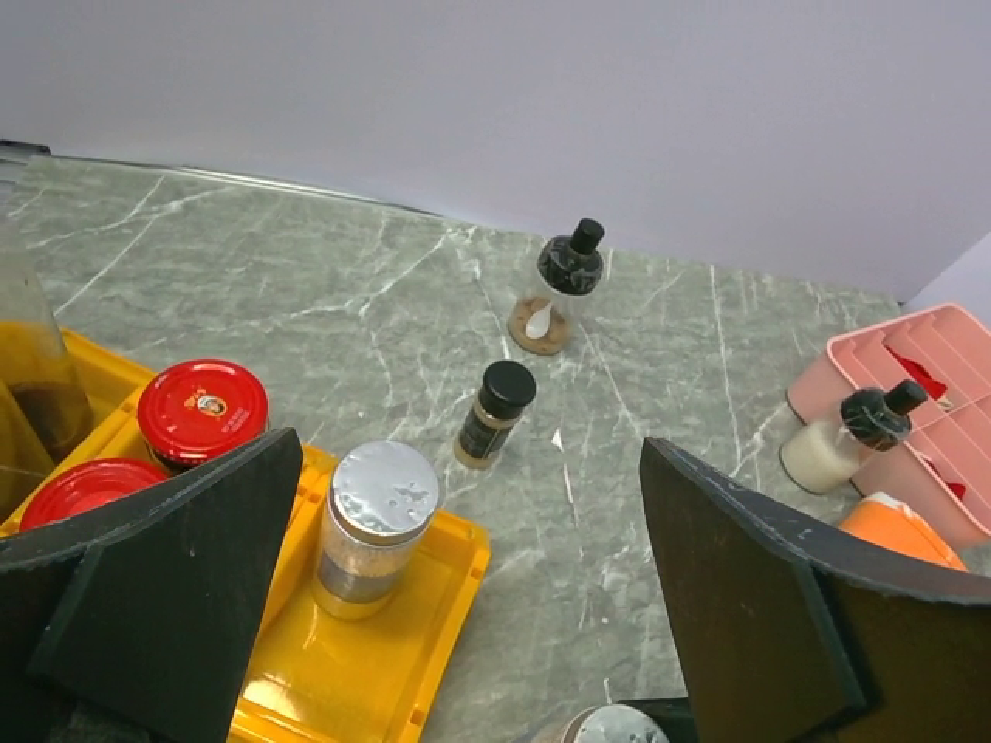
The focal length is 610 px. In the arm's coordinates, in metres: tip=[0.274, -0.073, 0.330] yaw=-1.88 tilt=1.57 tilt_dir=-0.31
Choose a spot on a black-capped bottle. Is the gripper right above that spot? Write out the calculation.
Black-capped bottle: pixel (569, 267)
Going straight down, the gripper lands at: (335, 705)
Offset right in the image ≈ 0.134 m
Offset up in the image ≈ 0.338 m
Image right, in the arm's axes = (cos(yaw), sin(yaw)) = (cos(-1.88), sin(-1.88)) = (-0.304, -0.953)
Image up, in the arm's axes = (-sin(yaw), cos(yaw)) = (0.953, -0.304)
Move = offset right · image right + offset up · image up = 0.134 · (-0.304, -0.953) + 0.338 · (0.953, -0.304) = (0.281, -0.230) m
Target = tip + move = (0.274, -0.073) + (0.281, -0.230) = (0.555, -0.303) m
Distance to move = √(0.281² + (-0.230)²) = 0.363 m
Lined up (within 0.02 m)? 0.363 ≥ 0.02, so no
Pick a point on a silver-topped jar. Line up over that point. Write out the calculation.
Silver-topped jar: pixel (383, 494)
Going straight down, the gripper lands at: (335, 705)
Offset right in the image ≈ -0.004 m
Offset up in the image ≈ 0.071 m
Image right, in the arm's axes = (cos(yaw), sin(yaw)) = (cos(-1.88), sin(-1.88)) = (-0.304, -0.953)
Image up, in the arm's axes = (-sin(yaw), cos(yaw)) = (0.953, -0.304)
Move = offset right · image right + offset up · image up = -0.004 · (-0.304, -0.953) + 0.071 · (0.953, -0.304) = (0.069, -0.018) m
Target = tip + move = (0.274, -0.073) + (0.069, -0.018) = (0.343, -0.091) m
Distance to move = √(0.069² + (-0.018)²) = 0.071 m
Lined up before the move (within 0.02 m)? 0.071 ≥ 0.02, so no
